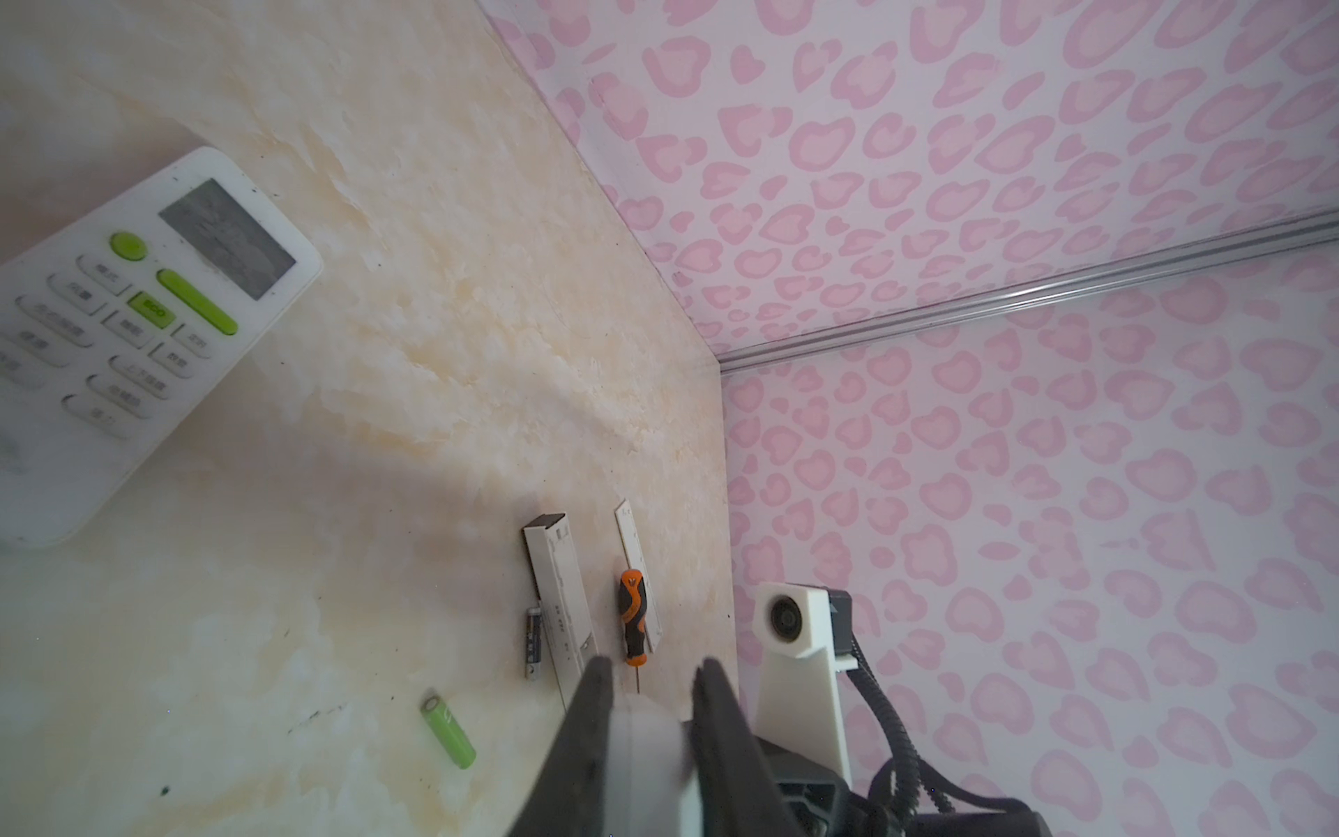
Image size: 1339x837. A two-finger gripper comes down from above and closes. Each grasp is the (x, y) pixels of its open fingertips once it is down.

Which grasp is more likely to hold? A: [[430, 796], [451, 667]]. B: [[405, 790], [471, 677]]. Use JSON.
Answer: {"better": "B", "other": "slips"}

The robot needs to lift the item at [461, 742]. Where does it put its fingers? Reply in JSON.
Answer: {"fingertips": [[423, 765], [464, 704]]}

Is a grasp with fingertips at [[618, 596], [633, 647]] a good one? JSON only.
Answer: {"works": false, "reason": "finger_hits_object"}

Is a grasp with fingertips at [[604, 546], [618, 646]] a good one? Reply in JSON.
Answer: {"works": false, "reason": "misses"}

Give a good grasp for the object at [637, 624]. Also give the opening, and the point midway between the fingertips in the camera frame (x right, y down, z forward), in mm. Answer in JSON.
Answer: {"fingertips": [[619, 563], [631, 660]], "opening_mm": 84, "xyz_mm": [-25, 170, 441]}

